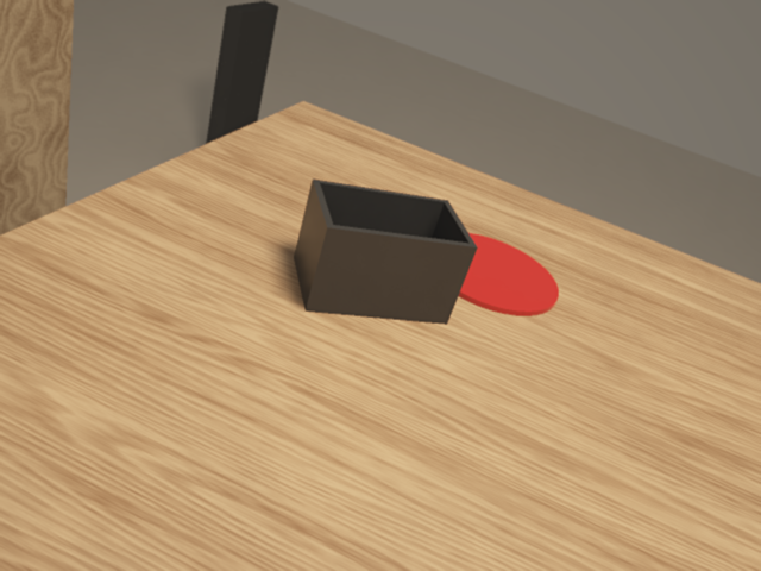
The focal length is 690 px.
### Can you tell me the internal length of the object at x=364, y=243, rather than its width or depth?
8 cm

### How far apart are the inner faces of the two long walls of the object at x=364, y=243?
5 cm

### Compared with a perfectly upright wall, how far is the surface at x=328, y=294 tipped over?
0°

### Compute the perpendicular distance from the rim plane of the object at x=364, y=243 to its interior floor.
5 cm

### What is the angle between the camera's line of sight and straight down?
59°

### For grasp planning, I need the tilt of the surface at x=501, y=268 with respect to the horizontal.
0°

